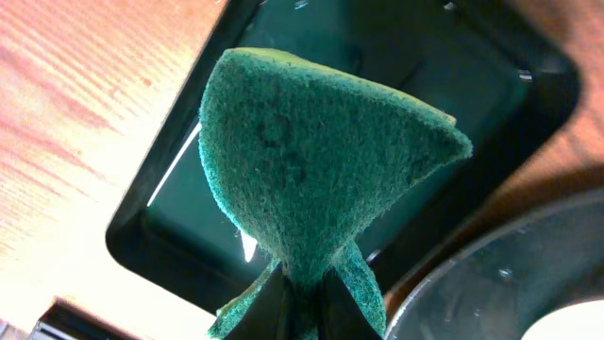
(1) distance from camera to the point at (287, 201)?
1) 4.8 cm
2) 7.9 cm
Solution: 2
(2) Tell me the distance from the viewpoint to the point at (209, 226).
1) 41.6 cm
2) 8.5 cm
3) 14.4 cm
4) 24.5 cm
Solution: 4
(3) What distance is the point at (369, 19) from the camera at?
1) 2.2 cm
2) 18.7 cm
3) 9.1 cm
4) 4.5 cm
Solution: 2
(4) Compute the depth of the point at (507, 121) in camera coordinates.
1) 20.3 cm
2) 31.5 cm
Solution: 1
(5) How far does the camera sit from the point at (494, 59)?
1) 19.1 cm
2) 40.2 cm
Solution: 1
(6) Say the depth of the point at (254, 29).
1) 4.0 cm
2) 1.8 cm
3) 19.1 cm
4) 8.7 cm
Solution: 3
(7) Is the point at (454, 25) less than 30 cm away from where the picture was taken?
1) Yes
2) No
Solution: 1
